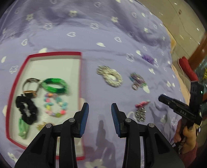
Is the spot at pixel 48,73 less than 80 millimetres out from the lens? no
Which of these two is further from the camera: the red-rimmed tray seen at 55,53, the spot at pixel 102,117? the red-rimmed tray seen at 55,53
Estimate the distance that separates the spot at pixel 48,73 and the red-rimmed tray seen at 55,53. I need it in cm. approximately 7.4 centimetres
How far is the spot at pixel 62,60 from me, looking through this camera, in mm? approximately 237 millimetres
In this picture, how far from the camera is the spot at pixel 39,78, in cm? approximately 18.7 centimetres
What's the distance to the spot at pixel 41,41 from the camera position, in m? approximately 0.235 metres
